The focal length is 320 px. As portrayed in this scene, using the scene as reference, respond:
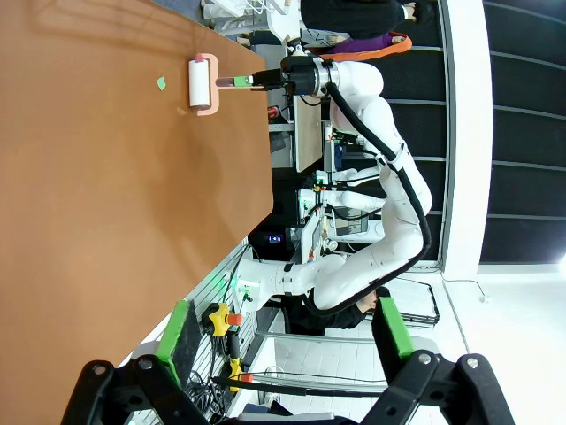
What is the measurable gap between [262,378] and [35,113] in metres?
1.178

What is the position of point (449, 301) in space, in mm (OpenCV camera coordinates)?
(1706, 860, 2899)

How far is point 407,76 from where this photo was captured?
9.233ft

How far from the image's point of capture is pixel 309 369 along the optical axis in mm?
2309

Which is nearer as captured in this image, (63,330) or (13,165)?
(13,165)

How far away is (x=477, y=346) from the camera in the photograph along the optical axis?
229.4 cm

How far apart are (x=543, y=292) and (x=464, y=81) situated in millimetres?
2456

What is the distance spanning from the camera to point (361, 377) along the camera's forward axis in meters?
2.175

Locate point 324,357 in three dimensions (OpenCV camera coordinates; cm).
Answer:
(33.3, 112.7, 240.7)

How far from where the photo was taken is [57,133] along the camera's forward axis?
1.053 ft

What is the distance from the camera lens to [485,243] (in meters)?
3.118

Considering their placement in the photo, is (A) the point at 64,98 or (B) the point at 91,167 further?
(B) the point at 91,167

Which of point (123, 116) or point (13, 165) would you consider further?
point (123, 116)

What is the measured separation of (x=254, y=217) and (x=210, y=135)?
372mm

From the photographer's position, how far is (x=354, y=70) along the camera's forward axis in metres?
0.666

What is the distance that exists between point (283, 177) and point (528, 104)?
281.1cm

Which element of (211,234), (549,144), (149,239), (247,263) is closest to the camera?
(149,239)

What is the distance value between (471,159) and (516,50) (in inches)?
52.68

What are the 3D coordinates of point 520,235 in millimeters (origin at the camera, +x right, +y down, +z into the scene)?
(2744, 206, 2987)

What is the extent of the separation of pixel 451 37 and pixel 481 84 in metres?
0.549

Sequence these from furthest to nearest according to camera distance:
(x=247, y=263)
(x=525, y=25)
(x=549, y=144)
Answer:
(x=549, y=144), (x=525, y=25), (x=247, y=263)

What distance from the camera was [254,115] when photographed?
1.035 metres

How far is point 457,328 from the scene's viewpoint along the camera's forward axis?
254.3 cm
